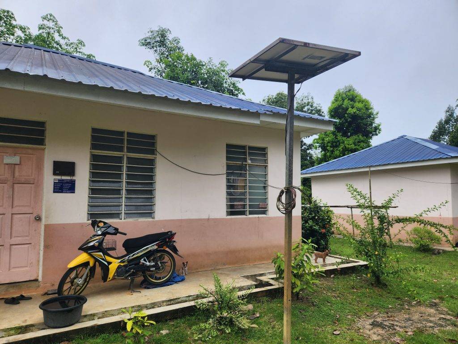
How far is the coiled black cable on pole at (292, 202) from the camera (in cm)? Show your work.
Edge pixels: (295, 185), (281, 213)
Actual span ≈ 33.3 cm
Span in pixels = √((295 − 281)² + (213 − 185)²) = 31 px
Focal length ≈ 290 px
Distance = focal length × actual span ÷ span in pixels = 290 × 33.3 ÷ 31 = 311.5 cm
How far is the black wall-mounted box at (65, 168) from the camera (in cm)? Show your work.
Edge pixels: (52, 168), (75, 168)
Actual span ≈ 35.7 cm
Span in pixels = 75 − 52 = 23 px
Distance = focal length × actual span ÷ span in pixels = 290 × 35.7 ÷ 23 = 450.1 cm
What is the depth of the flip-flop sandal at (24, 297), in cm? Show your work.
Edge pixels: (14, 297), (32, 297)
Actual span ≈ 23.5 cm
Span in pixels = 32 − 14 = 18 px
Distance = focal length × actual span ÷ span in pixels = 290 × 23.5 ÷ 18 = 378.6 cm
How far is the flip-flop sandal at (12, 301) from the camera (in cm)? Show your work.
Edge pixels: (4, 301), (19, 301)
Actual span ≈ 21.0 cm
Span in pixels = 19 − 4 = 15 px
Distance = focal length × actual span ÷ span in pixels = 290 × 21.0 ÷ 15 = 406.0 cm
